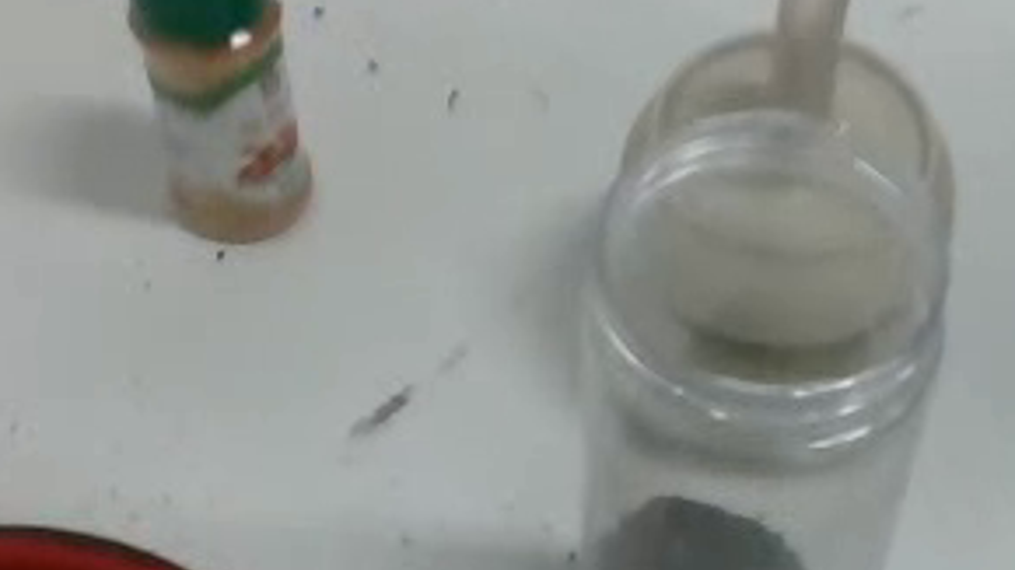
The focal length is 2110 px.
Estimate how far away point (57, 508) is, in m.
0.531
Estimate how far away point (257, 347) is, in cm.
55.7
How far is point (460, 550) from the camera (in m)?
0.529
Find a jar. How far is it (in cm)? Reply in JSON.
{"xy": [768, 274], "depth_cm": 34.7}
